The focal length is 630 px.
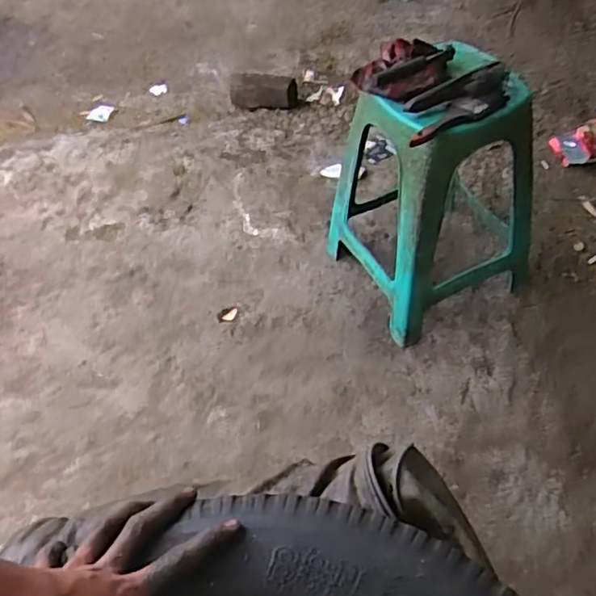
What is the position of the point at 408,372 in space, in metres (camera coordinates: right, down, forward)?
(0.219, 0.148, 1.257)

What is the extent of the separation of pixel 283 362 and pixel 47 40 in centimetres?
187.0

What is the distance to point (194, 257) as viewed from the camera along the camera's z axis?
5.126 ft

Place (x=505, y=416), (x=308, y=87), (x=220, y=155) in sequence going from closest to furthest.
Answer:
(x=505, y=416), (x=220, y=155), (x=308, y=87)

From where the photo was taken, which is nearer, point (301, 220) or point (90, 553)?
point (90, 553)

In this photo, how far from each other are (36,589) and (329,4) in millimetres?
2385

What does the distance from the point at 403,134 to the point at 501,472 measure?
0.621 meters

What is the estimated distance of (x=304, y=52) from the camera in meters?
2.108

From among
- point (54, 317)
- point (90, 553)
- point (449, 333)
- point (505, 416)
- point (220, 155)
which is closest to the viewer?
point (90, 553)

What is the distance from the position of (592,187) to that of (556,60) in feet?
1.910

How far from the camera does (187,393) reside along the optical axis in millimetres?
1273

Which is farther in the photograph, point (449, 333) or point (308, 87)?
point (308, 87)

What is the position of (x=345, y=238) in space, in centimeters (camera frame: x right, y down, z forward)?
(10.2, -12.8, 136.7)

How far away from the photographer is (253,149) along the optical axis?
5.706 ft

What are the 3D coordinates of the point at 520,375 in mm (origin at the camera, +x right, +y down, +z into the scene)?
(436, 151, 1242)

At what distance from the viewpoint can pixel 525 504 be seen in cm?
110.7

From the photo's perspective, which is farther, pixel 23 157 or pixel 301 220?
pixel 23 157

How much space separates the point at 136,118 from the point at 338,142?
68.4 cm

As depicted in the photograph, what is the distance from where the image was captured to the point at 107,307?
144.9cm

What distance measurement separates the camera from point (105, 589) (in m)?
0.388

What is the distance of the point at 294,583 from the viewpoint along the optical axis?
0.417 m

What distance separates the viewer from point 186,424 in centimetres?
121.2

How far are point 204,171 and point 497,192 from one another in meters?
0.762
